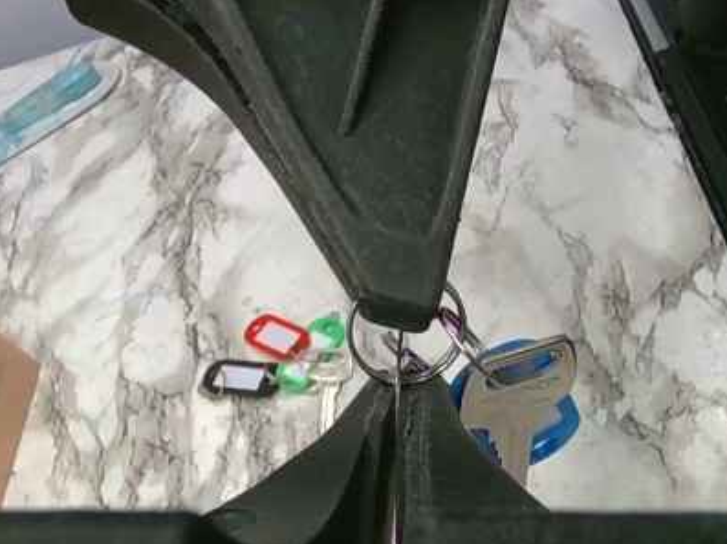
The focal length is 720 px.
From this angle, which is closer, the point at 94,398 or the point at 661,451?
the point at 661,451

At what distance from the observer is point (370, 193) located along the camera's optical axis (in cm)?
12.8

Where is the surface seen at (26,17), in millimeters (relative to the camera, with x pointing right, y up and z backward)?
(-332, 252, -757)

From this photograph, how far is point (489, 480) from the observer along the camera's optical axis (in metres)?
0.086

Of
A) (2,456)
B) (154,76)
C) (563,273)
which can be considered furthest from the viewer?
(154,76)

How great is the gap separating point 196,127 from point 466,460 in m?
0.526

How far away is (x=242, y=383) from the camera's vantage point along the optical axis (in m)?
0.402

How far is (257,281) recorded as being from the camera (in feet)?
1.494

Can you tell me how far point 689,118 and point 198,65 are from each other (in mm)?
348

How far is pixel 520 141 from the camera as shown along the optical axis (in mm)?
452

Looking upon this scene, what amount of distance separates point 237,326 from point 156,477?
3.79 inches

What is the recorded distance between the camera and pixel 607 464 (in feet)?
1.014

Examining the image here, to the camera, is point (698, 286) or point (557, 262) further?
point (557, 262)

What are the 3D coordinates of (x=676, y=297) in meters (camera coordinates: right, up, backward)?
(0.157, -0.013, -0.346)

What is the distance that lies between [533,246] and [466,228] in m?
0.045

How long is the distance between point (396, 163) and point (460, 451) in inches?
2.22

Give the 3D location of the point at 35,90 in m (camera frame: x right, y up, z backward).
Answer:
(-0.284, 0.158, -0.662)

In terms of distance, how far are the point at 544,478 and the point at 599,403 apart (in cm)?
4.5

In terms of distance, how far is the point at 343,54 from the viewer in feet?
0.457

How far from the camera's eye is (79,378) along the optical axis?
0.455 metres

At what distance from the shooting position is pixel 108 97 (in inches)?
25.68

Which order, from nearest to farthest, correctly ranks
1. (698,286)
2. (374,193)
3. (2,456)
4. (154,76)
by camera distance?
(374,193)
(698,286)
(2,456)
(154,76)

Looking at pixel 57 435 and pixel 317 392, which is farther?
pixel 57 435
